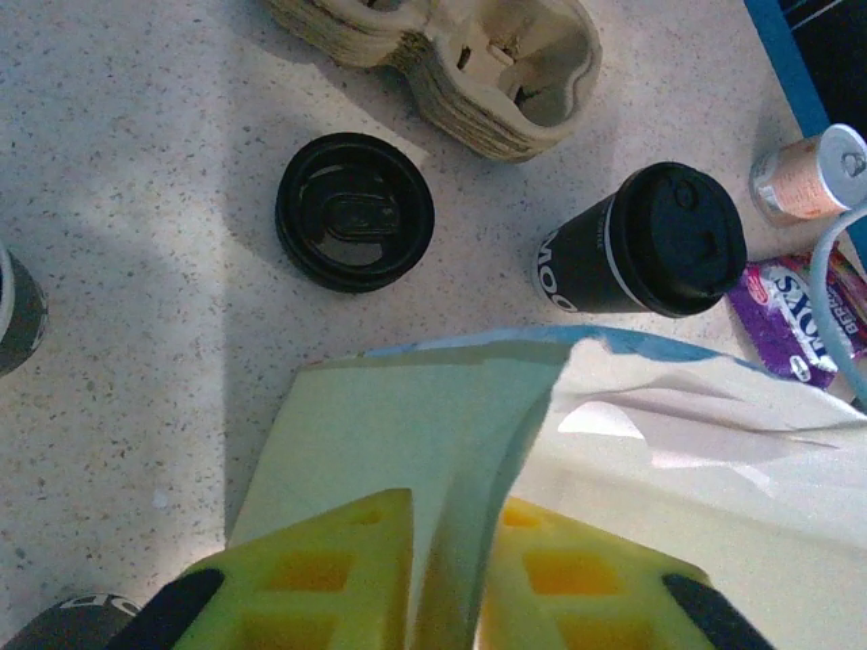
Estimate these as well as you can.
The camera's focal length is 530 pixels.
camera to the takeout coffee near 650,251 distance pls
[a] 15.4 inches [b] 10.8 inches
[b] 10.8 inches
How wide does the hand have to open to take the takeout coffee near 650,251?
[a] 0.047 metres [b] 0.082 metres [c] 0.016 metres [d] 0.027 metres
[b] 0.082 metres
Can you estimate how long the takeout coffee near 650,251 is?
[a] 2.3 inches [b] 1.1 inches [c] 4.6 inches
[c] 4.6 inches
